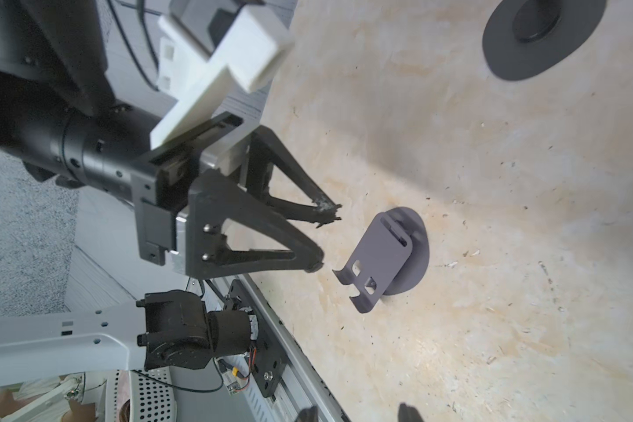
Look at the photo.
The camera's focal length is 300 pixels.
Input: Could you tell me the width of the grey stand @ (390, 257)?
Output: 2.7 inches
Input: how long is the grey stand @ (390, 257)
Output: 4.0 inches
Input: i need the depth for the grey stand @ (390, 257)
Output: 11.0 inches
